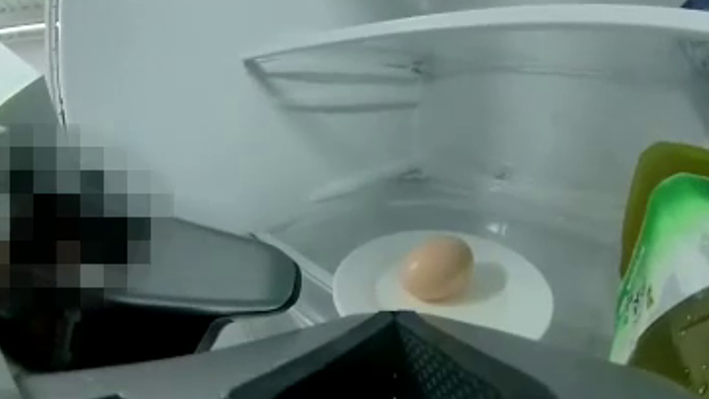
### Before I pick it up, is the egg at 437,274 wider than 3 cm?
yes

